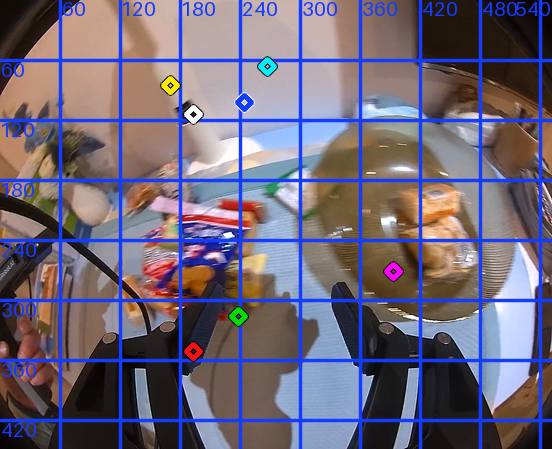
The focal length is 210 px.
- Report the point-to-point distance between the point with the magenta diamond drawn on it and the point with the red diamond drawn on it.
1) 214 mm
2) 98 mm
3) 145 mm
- 1
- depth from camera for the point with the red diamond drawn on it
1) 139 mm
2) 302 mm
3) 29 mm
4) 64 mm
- 4
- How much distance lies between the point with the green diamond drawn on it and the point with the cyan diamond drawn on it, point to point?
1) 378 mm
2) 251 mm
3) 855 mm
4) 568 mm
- 1
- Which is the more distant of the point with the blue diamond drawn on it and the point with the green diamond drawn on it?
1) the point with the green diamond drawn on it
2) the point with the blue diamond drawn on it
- 2
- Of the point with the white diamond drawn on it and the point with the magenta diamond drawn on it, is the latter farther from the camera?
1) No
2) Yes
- 1
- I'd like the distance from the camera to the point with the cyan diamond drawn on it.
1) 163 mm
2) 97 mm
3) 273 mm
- 3
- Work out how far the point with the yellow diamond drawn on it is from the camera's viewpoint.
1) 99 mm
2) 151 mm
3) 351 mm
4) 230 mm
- 4
